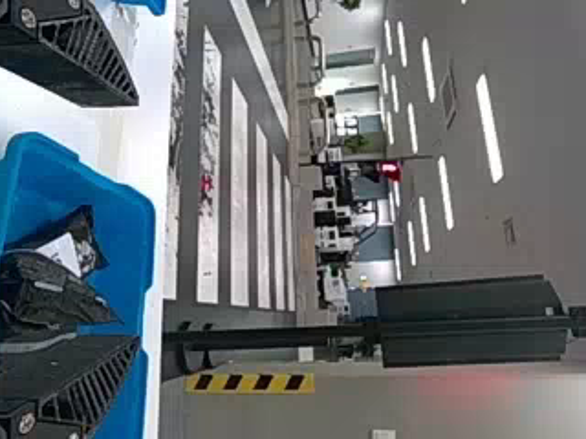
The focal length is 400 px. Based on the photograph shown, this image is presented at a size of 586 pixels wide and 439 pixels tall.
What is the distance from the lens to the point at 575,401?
6.731 ft

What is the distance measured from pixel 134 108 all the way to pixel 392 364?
148.4 centimetres

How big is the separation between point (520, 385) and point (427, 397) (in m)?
0.486

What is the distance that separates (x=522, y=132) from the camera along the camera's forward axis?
3.734 m

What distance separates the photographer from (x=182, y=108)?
270.7 centimetres

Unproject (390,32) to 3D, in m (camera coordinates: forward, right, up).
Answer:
(7.700, 1.893, 3.644)

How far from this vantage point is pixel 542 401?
6.824 feet

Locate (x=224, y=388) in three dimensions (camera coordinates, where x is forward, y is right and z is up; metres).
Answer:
(2.385, -0.416, -1.022)

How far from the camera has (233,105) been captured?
3.916 m

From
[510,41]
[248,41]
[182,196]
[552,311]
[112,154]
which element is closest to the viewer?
[112,154]

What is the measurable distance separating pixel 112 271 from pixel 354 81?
321.46 inches

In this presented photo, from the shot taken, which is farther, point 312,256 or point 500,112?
point 312,256

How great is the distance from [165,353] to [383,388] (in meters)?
1.250

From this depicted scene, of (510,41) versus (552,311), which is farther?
(510,41)

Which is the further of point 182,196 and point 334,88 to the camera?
point 334,88

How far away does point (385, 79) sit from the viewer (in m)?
7.853

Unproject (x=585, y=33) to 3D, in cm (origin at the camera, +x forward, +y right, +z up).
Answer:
(271.0, 197.7, 126.1)

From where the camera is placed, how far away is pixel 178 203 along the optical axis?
2.532 m

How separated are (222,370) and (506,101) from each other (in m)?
3.687

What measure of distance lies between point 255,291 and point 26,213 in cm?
390.2

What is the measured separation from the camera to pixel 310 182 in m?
7.584

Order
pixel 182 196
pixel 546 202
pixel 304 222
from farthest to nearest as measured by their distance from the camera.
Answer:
1. pixel 304 222
2. pixel 546 202
3. pixel 182 196

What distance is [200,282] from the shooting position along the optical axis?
2802 mm
